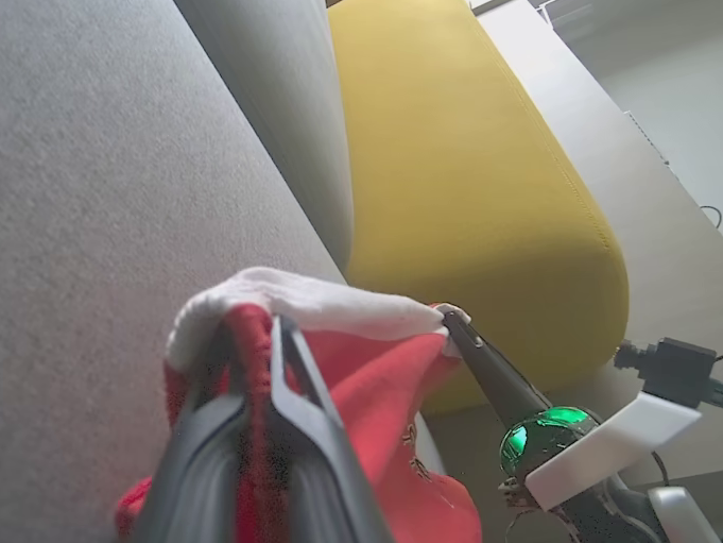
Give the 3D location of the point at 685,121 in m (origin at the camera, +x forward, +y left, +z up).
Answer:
(1.483, -0.817, 0.387)

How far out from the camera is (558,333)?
787mm

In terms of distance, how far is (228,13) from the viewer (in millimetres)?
472

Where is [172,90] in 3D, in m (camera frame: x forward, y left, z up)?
(0.217, 0.083, 0.081)

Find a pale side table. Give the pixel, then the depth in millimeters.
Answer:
[689, 283], 954 millimeters

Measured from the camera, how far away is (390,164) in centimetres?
84.9

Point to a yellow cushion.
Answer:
[454,166]

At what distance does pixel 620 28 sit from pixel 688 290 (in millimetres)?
1162

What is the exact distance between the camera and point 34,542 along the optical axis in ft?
0.326

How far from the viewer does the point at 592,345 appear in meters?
0.819

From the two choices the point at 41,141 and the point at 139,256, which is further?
the point at 139,256

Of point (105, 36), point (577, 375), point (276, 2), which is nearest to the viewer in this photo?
point (105, 36)

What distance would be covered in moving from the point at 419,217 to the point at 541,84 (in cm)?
79.2

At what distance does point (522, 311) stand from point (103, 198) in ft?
2.213

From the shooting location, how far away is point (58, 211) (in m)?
0.129

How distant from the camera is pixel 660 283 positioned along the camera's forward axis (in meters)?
0.967

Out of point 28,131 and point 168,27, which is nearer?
point 28,131

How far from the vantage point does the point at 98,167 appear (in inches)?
5.86

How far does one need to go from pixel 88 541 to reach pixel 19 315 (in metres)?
0.056
